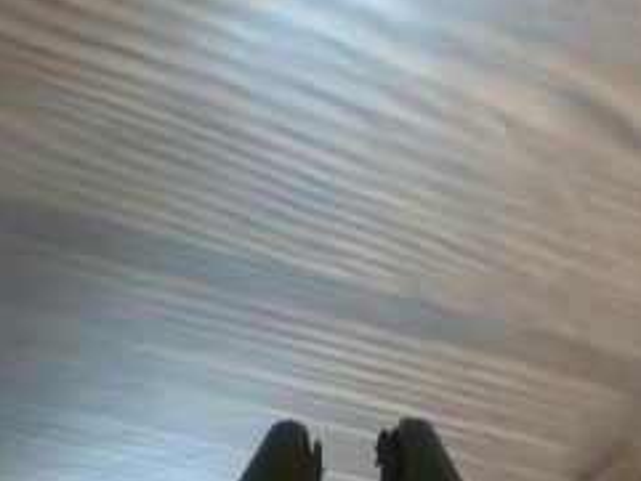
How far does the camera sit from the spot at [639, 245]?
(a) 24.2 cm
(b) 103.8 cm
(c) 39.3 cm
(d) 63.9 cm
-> (a)
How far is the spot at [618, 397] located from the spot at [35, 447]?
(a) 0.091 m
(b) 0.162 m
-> (b)
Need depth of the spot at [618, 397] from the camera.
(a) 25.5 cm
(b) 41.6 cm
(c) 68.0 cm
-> (a)
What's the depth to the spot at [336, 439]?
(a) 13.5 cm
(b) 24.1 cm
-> (b)
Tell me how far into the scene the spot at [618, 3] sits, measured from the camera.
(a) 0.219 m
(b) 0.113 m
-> (a)
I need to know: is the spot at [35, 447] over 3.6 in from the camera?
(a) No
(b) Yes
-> (b)
